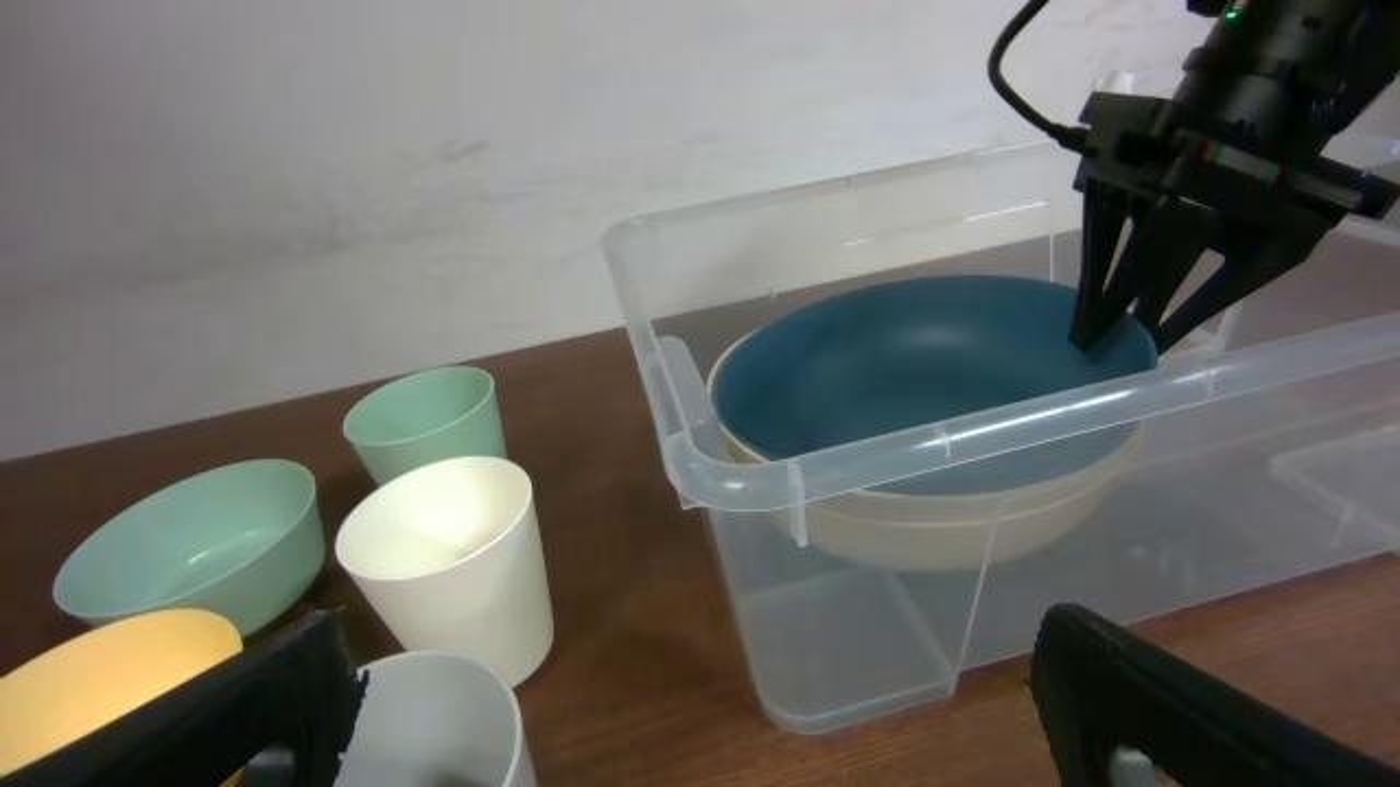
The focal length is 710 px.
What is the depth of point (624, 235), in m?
0.404
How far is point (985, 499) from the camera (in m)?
0.215
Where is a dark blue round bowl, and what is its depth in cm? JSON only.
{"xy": [922, 350], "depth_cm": 42.5}
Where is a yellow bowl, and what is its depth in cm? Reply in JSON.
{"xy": [114, 667], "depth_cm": 30.2}
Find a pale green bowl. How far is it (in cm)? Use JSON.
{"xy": [215, 547], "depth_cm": 41.5}
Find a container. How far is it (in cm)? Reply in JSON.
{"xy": [1237, 510], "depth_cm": 25.9}
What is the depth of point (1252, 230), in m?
0.283
